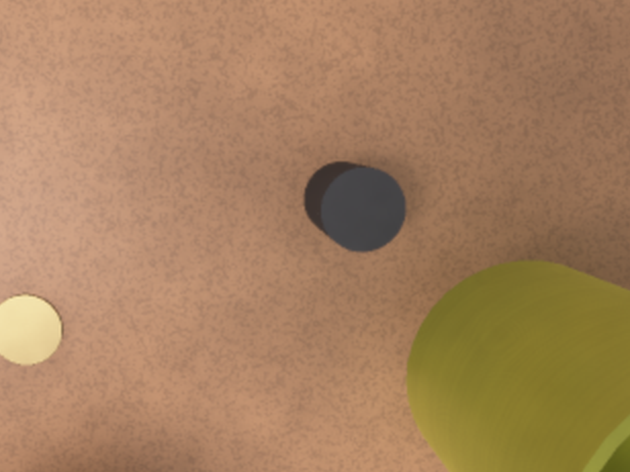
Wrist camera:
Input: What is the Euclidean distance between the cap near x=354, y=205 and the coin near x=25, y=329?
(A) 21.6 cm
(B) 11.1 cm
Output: (B) 11.1 cm
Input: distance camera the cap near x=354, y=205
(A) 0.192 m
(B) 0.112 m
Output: (A) 0.192 m
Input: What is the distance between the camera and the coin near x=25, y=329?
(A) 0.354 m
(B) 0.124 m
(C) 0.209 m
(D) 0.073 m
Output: (C) 0.209 m
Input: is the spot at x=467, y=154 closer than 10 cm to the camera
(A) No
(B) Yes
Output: (A) No
